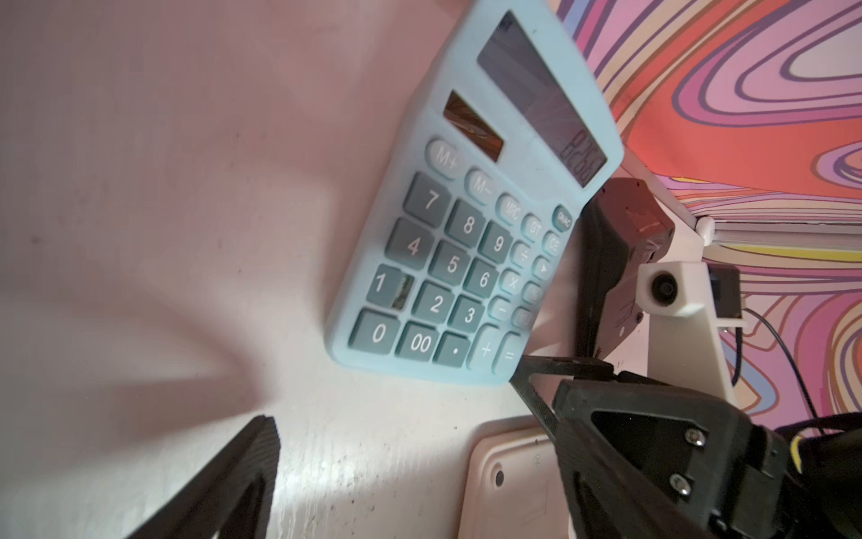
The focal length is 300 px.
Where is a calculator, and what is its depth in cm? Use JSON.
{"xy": [507, 150], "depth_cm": 13.2}
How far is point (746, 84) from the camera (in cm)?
21.1
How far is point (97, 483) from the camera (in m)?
0.082
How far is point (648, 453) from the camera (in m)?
0.153
